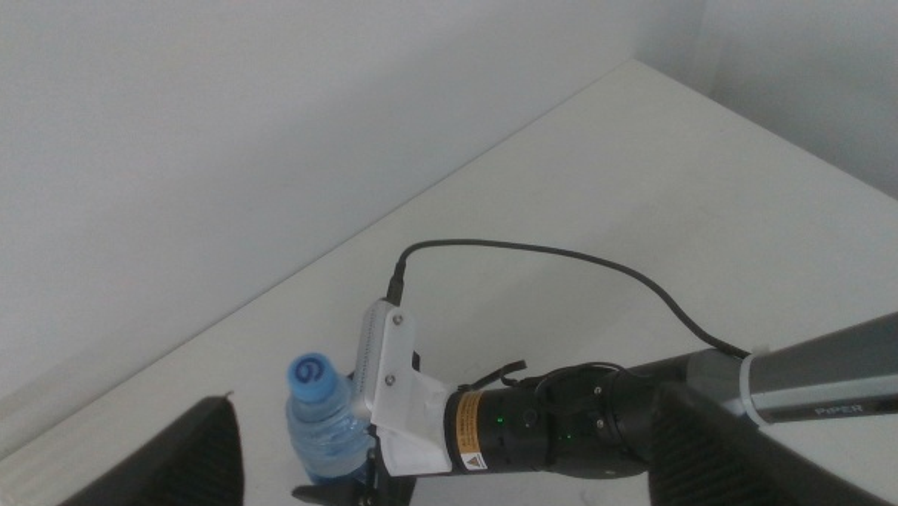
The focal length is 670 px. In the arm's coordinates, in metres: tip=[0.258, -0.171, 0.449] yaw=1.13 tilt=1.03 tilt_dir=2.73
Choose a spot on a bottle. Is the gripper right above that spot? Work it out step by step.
Bottle: at (320, 416)
Where the gripper would land: below the picture
Gap right in the picture ≈ -0.088 m
Gap up in the picture ≈ 0.147 m
Picture right, in the arm's axes = (cos(yaw), sin(yaw)) = (cos(1.13), sin(1.13)) = (0.427, 0.904)
Picture up, in the arm's axes = (-sin(yaw), cos(yaw)) = (-0.904, 0.427)
Move = gap right * picture right + gap up * picture up = -0.088 * (0.427, 0.904) + 0.147 * (-0.904, 0.427) = (-0.170, -0.017) m
Goal = tip + move = (0.258, -0.171) + (-0.170, -0.017) = (0.088, -0.188) m
Length of the move = sqrt((-0.170)^2 + (-0.017)^2) = 0.171 m
Lined up (within 0.02 m)? 0.171 >= 0.02, so no
